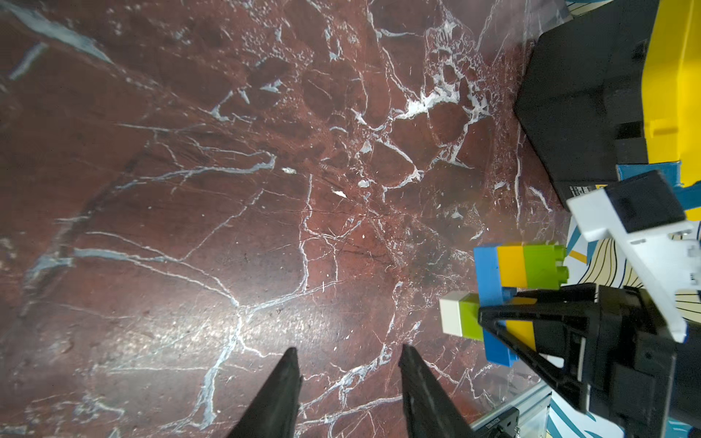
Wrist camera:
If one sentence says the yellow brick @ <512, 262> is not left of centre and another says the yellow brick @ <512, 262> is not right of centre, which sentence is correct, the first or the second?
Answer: the first
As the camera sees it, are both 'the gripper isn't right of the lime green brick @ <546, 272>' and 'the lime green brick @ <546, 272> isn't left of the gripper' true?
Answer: yes
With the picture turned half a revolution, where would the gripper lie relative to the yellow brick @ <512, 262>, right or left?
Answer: right
